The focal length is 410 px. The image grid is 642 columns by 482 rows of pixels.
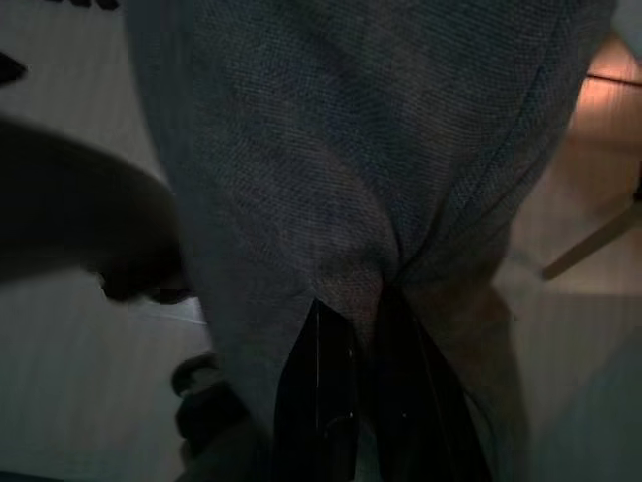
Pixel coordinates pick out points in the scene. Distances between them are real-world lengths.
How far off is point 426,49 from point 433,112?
1.0 cm

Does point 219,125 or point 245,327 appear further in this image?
point 245,327

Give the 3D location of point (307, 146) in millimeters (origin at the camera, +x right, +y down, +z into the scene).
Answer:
(-2, -16, 73)

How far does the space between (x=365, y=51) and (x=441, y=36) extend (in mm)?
13

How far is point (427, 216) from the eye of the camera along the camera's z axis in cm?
8.3

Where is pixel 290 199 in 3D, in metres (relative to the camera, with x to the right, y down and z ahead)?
(-0.006, -0.007, 0.077)

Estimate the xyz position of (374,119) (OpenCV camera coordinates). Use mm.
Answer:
(9, -20, 71)

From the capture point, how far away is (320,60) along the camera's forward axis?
0.227 feet

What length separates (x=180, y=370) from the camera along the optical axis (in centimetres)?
63.2

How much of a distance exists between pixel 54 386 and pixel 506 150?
0.76m

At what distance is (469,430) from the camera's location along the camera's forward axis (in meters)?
0.07

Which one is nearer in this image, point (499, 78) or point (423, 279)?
point (499, 78)

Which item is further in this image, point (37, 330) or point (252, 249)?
point (37, 330)

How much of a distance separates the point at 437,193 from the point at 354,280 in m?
0.02

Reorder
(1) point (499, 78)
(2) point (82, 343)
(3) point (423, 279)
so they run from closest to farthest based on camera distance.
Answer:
(1) point (499, 78) < (3) point (423, 279) < (2) point (82, 343)

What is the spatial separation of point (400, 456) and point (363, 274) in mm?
32

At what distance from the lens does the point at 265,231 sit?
3.32 inches

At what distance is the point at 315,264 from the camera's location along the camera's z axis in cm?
8.0

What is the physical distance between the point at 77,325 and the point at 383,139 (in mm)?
719

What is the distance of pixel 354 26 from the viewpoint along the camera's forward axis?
6.7 cm

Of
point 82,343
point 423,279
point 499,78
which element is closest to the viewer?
point 499,78

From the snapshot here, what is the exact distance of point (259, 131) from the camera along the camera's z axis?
7.6 cm

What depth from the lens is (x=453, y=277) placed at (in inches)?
4.20
